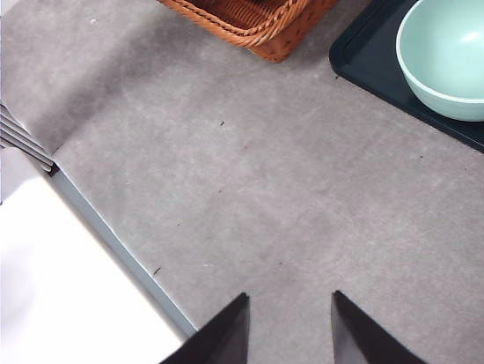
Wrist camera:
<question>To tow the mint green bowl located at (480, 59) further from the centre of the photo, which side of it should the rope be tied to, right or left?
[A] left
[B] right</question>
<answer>[B]</answer>
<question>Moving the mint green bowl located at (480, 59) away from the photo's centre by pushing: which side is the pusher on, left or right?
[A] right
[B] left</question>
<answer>[B]</answer>
